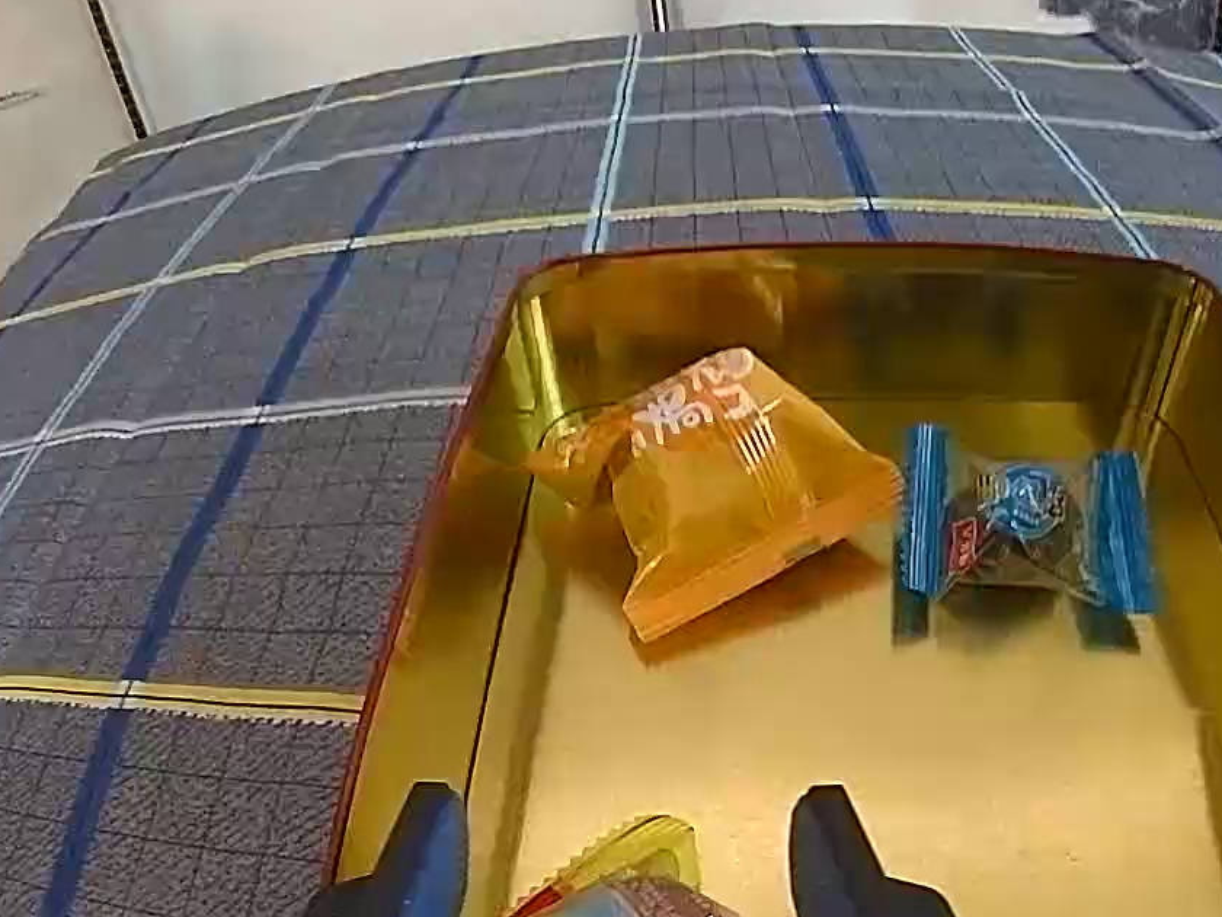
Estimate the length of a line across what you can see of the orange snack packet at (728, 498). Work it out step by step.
Physical span ≈ 4.8 cm
Opposite edges: (669, 377), (769, 581)
Apparent span = sqrt((769 - 669)^2 + (581 - 377)^2) = 227 px
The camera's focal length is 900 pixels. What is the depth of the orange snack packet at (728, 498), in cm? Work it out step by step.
Depth = focal length * physical span / apparent span = 900 * 4.8 / 227 = 19.0 cm
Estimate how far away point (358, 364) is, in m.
0.28
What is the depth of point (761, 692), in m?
0.18
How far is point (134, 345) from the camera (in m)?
0.32
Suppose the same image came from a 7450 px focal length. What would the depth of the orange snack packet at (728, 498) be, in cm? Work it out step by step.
Depth = focal length * physical span / apparent span = 7450 * 4.8 / 227 = 157.5 cm
